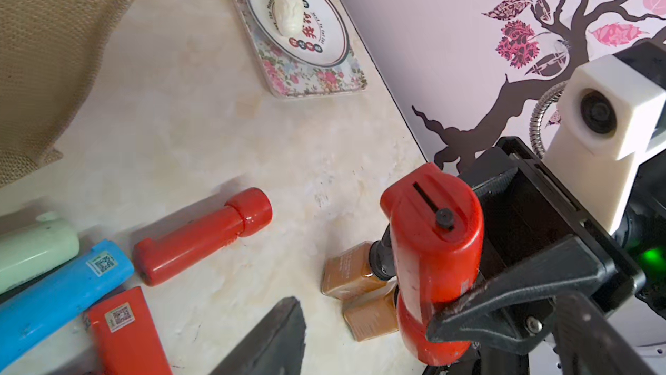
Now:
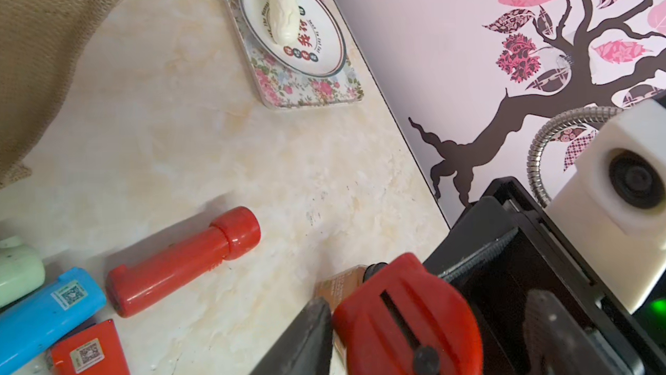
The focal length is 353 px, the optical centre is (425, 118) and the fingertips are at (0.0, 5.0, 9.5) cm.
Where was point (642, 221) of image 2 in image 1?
[604, 142]
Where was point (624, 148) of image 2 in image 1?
[588, 88]
